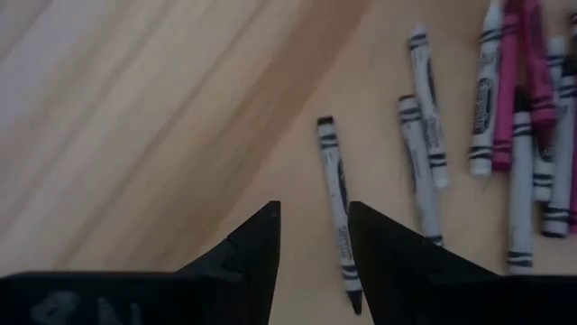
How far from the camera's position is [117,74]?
0.480 feet

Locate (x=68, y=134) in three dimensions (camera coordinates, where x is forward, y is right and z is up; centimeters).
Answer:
(14.3, -11.0, 1.5)

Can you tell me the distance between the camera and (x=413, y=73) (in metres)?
0.147

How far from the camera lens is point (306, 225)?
0.138 m

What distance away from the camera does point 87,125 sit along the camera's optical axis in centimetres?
14.3

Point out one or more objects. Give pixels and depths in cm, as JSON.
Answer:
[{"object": "loose grey crayon", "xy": [338, 208], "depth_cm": 13.9}]

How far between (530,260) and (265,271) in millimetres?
131

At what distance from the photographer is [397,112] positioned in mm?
145

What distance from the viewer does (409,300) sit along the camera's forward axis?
0.211ft

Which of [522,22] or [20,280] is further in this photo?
[522,22]

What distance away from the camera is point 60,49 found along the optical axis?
14.8 centimetres

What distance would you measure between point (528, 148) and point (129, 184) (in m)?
0.191

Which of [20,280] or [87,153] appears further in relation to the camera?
[87,153]

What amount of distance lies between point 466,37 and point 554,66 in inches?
1.67

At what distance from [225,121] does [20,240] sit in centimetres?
11.2

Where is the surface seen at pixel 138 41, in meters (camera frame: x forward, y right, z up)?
(0.148, -0.078, 0.063)

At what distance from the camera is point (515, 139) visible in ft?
0.454
